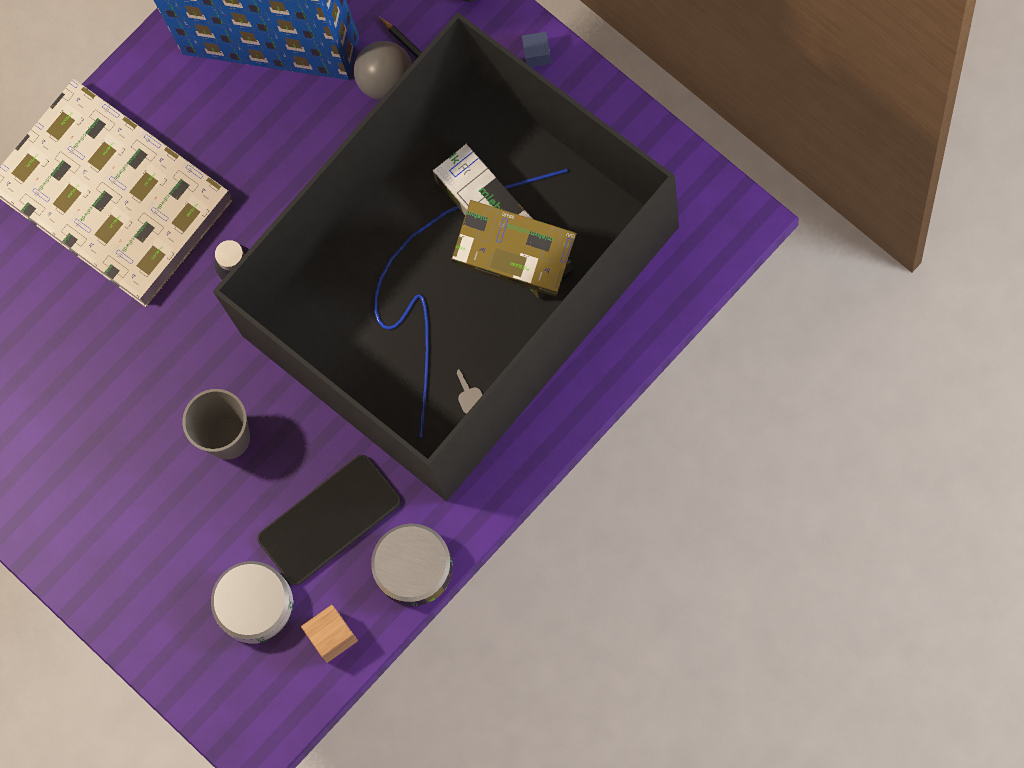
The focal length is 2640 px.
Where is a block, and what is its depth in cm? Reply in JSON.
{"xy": [329, 633], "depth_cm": 279.8}
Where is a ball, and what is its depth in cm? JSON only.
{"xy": [380, 67], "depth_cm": 293.5}
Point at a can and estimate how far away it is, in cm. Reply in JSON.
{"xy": [412, 564], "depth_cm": 281.6}
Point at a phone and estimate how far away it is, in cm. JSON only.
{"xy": [329, 519], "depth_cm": 286.4}
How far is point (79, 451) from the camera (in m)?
2.917
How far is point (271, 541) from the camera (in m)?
2.863
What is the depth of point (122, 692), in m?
3.637
